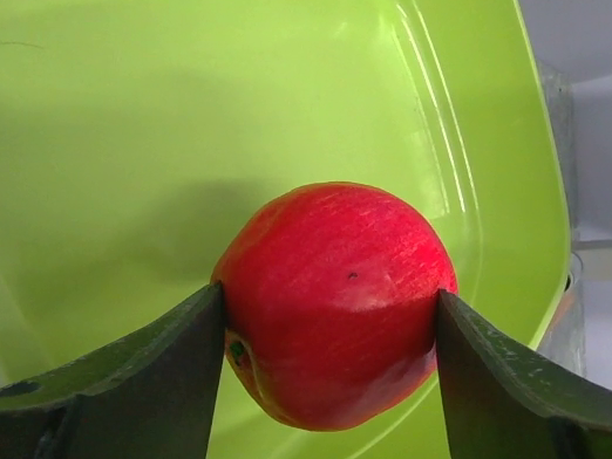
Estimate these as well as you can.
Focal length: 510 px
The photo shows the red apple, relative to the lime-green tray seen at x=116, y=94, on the right.
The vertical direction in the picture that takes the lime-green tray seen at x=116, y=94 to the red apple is down.
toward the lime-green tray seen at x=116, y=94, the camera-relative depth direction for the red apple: farther
